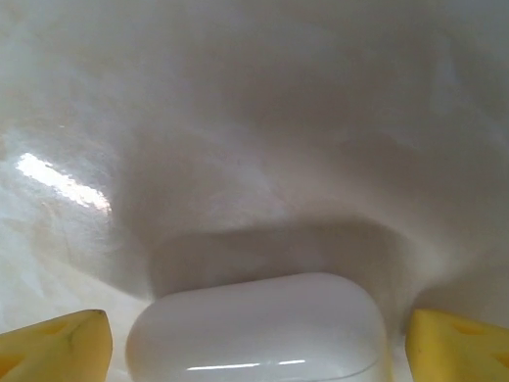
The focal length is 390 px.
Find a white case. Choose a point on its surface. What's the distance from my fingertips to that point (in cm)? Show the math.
Where the fingertips would meet: at (259, 329), depth ≈ 9.3 cm
White case: at (261, 346), depth ≈ 7.7 cm
Ahead = object depth − fingertip depth = 7.7 − 9.3 = -1.6 cm
Right of the fingertips ≈ 0.0 cm
Down from the fingertips ≈ -0.3 cm
Distance = √(ahead² + right² + down²) = √((-1.6)² + 0.0² + (-0.3)²) = 1.6 cm
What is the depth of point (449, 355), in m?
0.074
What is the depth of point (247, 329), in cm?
7.9
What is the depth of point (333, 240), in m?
0.087
